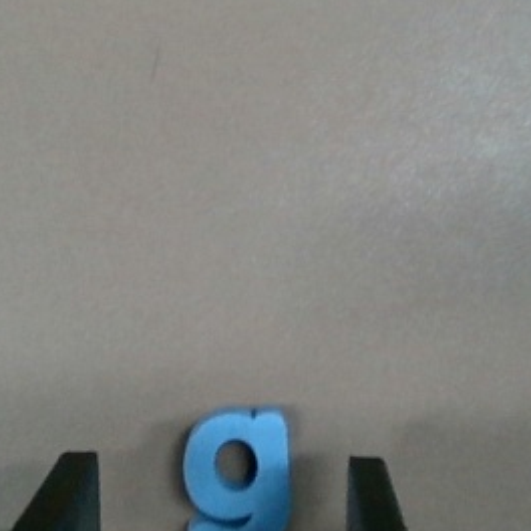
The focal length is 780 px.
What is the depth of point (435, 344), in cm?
18.7
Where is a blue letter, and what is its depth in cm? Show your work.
Pixel: (244, 517)
Edge pixels: (186, 487), (288, 483)
Size in the image = √((288 − 186)² + (487 − 483)²) = 102 px
Actual size ≈ 2.3 cm
Depth = focal length × actual size ÷ size in the image = 780 × 2.3 ÷ 102 = 17.6 cm
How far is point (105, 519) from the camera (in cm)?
18.0
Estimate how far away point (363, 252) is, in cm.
18.8
